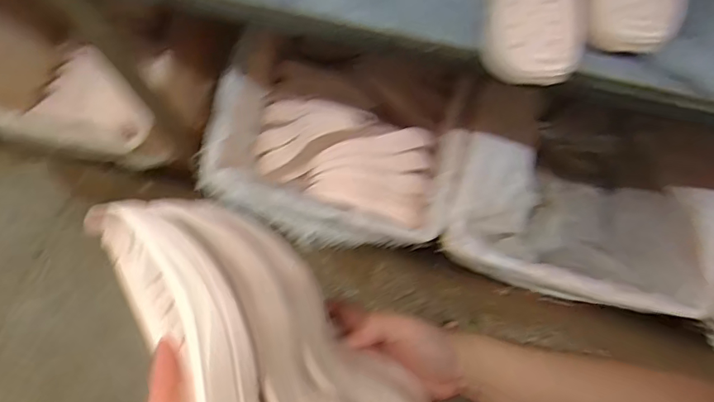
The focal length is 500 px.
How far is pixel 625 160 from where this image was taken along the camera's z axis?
127.5 centimetres

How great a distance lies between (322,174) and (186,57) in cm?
38.1

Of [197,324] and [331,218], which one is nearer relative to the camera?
[197,324]

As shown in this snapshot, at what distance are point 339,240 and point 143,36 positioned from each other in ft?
1.877

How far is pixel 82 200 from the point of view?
1.425m

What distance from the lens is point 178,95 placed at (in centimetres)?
107.4

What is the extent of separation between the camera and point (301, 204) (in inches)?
37.52

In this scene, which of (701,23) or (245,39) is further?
(245,39)

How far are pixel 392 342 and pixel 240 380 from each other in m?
0.133

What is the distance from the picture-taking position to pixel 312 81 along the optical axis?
3.702 ft

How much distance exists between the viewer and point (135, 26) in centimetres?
100.2

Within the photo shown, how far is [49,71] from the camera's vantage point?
1.254 m

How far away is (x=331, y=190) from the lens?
1.061m

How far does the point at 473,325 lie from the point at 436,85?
689 millimetres

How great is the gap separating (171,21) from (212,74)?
131 millimetres

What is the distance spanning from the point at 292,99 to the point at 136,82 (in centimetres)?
33.0

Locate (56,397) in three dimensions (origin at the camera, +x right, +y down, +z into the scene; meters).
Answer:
(-0.785, 0.513, 1.307)

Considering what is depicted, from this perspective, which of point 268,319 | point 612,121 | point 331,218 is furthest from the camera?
point 612,121

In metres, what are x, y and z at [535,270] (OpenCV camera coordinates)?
(0.320, 0.124, 0.898)

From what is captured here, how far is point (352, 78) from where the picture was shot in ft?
3.524

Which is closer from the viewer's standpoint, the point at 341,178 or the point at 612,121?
the point at 341,178

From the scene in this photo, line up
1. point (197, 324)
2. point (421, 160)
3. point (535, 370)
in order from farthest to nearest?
point (421, 160), point (535, 370), point (197, 324)

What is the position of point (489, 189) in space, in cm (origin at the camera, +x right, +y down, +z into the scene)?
(25.2, -2.3, 95.1)
